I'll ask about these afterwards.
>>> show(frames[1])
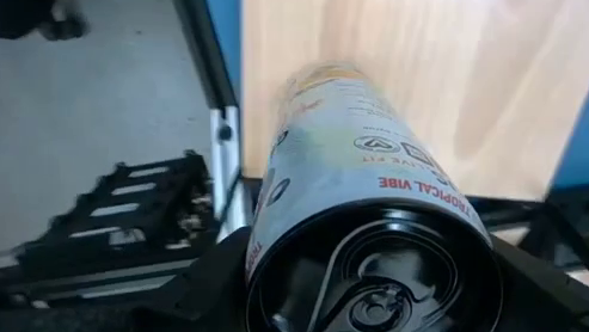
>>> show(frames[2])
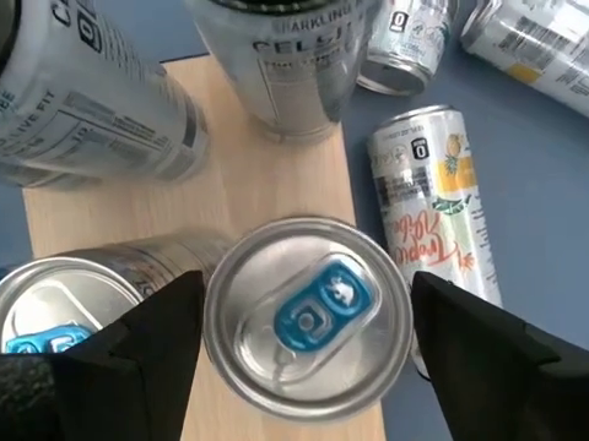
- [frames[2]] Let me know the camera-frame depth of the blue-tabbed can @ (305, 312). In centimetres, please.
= 9.7
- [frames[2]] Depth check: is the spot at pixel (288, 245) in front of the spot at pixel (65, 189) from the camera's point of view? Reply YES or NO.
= YES
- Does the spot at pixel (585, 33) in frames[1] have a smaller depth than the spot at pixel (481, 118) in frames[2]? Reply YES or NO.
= YES
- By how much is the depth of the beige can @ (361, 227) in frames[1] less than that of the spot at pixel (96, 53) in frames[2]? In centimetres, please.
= 2.8
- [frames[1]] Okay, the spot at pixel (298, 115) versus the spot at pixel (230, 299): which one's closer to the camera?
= spot at pixel (230, 299)
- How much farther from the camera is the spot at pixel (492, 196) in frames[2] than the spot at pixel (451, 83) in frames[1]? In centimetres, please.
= 6.8
